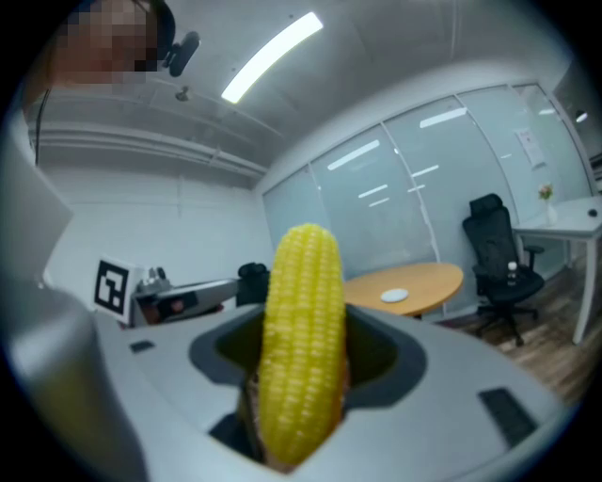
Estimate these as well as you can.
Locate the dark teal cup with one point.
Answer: Dark teal cup not found
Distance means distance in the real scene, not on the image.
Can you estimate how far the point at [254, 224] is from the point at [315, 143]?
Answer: 1.64 m
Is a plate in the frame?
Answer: Yes
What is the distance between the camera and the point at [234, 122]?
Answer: 2.01 m
